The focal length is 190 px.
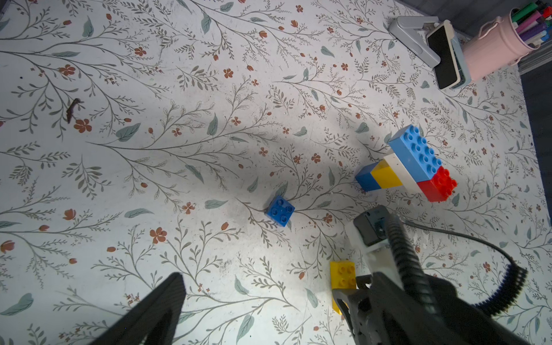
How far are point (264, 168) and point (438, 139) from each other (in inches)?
15.83

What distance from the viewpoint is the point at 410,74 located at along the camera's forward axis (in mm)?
444

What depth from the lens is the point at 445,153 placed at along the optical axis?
16.70 inches

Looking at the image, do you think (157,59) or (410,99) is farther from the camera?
(410,99)

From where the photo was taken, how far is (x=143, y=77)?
280 millimetres

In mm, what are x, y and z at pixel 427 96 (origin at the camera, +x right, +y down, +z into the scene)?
(354, -166, 446)

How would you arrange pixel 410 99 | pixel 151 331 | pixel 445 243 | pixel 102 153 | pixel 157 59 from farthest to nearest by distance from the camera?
pixel 410 99 > pixel 445 243 > pixel 157 59 > pixel 102 153 > pixel 151 331

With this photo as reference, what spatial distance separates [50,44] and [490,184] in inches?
33.05

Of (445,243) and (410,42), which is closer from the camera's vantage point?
(445,243)

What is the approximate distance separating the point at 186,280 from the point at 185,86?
0.842ft

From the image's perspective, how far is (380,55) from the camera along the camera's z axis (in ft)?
1.41

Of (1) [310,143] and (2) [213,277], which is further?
(1) [310,143]

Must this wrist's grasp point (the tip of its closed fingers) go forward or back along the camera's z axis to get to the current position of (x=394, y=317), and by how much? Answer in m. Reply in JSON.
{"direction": "back", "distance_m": 0.019}

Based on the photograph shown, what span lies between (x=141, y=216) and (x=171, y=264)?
6.9 cm

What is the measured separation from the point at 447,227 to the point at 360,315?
0.32 m

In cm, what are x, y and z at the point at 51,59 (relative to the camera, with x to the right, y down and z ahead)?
(-29.3, -14.0, 25.2)

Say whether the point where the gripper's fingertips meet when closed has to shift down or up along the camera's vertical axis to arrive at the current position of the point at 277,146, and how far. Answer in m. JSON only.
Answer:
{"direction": "up", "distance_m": 0.091}

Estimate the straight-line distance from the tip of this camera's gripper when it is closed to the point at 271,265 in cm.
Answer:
19.7

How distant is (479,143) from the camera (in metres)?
0.46

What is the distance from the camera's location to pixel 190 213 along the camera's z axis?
0.26 metres

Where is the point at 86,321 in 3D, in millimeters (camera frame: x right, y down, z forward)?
(-208, 154, 212)

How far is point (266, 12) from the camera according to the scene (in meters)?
0.36

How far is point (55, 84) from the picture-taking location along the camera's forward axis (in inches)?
9.78

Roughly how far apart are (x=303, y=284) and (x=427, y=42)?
606 millimetres

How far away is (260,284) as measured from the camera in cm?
26.9

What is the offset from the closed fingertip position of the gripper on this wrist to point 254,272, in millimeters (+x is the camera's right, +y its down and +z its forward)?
(-28, 80, 175)

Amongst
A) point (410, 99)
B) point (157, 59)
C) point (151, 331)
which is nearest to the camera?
point (151, 331)
